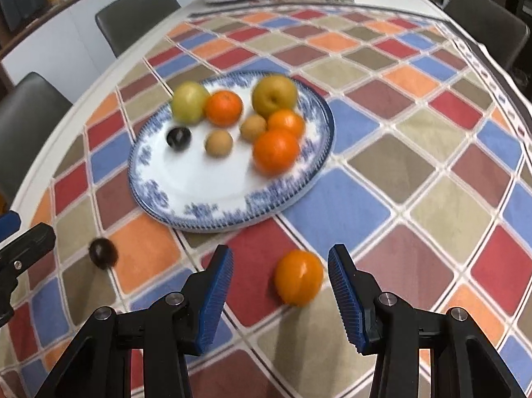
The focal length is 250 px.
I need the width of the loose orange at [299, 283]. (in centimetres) I'd say 3.1 cm.
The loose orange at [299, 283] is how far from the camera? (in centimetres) The depth is 14.6 cm.
